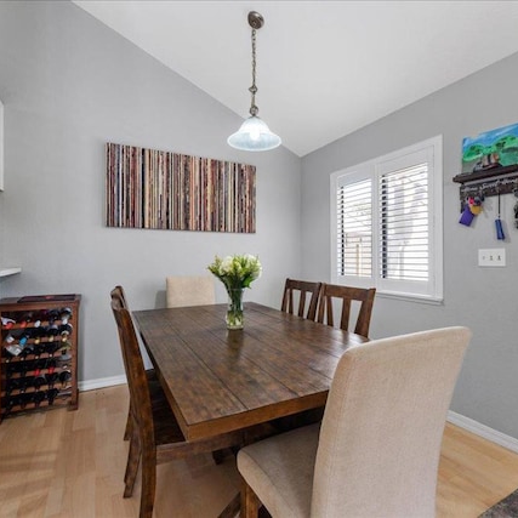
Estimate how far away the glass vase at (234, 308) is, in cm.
178.3
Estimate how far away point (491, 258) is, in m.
1.998
